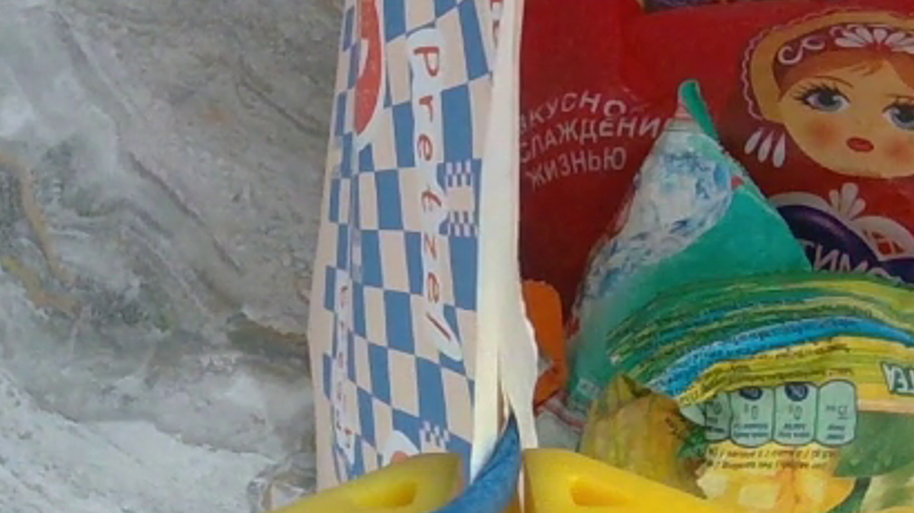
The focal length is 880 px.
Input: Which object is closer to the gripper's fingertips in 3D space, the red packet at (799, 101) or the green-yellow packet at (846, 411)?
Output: the green-yellow packet
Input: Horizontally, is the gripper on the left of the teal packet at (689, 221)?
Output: yes
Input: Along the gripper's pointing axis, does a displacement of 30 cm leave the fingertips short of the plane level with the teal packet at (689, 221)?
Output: no
